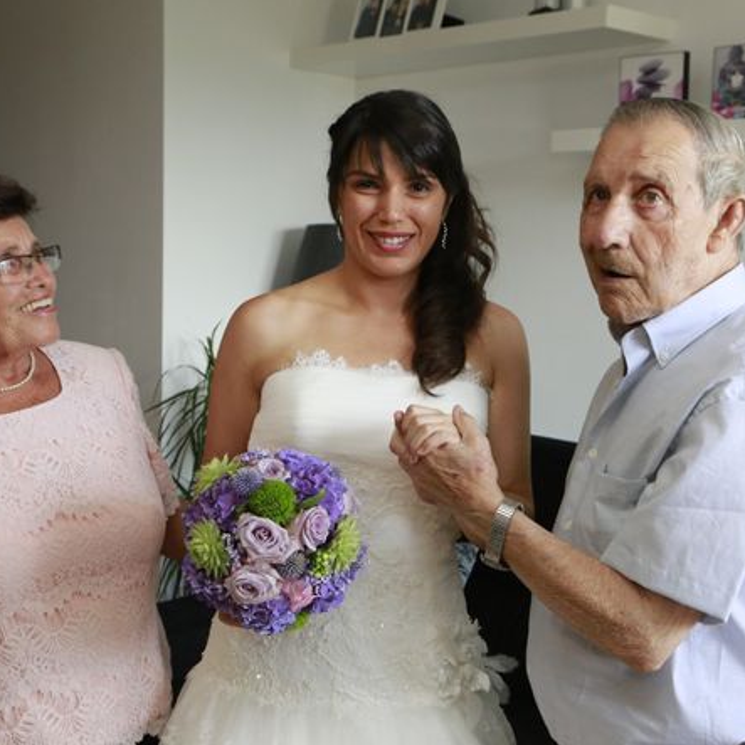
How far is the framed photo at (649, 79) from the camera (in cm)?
377.3
